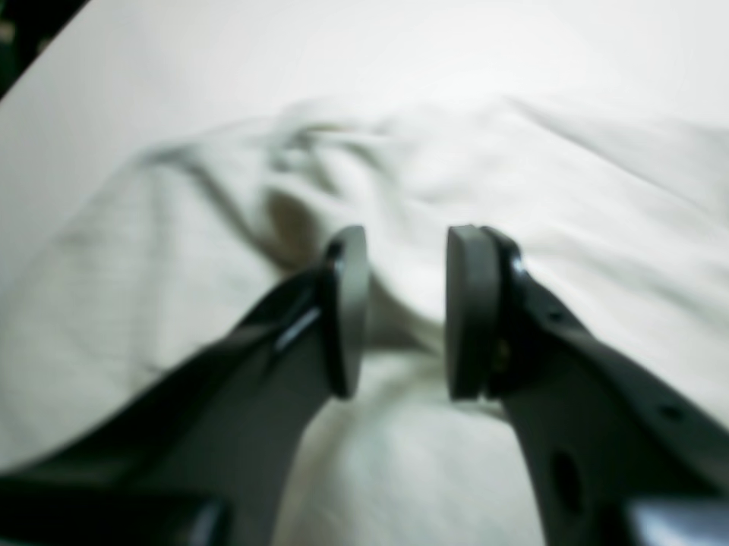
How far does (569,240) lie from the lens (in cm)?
23.8

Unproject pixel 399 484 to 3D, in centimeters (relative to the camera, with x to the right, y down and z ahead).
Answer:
(1.7, 10.0, 19.2)

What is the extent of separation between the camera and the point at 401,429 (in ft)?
0.659

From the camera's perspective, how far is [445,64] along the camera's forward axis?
291mm

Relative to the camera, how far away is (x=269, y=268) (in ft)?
0.769

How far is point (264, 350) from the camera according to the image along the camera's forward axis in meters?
0.078

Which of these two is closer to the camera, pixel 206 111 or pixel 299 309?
pixel 299 309

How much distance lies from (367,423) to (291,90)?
0.217 meters

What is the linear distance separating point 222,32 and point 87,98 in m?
0.098

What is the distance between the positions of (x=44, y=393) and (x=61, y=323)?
0.114 ft

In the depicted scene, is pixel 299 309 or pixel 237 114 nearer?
pixel 299 309

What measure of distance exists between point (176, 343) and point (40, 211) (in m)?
0.114

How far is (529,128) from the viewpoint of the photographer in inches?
10.60

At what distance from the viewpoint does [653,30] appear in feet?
1.002

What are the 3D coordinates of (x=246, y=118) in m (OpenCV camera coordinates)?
(-0.074, -0.098, 0.274)

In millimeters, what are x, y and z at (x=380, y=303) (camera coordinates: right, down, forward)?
(9, 17, 221)

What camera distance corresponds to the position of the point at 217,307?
8.91 inches

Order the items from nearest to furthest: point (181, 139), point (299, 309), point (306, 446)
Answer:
point (299, 309) → point (306, 446) → point (181, 139)

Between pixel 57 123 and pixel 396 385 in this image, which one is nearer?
pixel 396 385

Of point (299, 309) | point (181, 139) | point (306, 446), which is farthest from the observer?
point (181, 139)

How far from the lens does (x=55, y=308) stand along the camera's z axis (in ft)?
0.749

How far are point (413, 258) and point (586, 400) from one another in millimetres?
168

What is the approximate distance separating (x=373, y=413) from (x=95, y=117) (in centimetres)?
24.9
